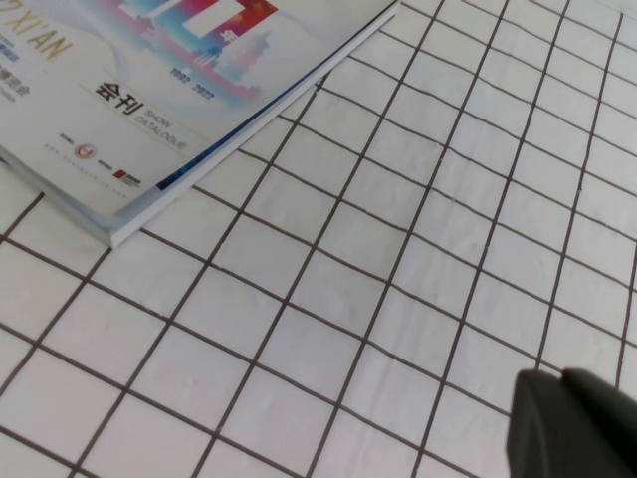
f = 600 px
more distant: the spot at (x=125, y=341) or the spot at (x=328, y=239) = spot at (x=328, y=239)
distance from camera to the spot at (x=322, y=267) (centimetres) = 34.2
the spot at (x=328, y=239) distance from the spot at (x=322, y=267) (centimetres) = 1.9
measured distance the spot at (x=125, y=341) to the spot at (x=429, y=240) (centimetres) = 18.3
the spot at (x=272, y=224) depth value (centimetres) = 34.9
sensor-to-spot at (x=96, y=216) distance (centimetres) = 32.3
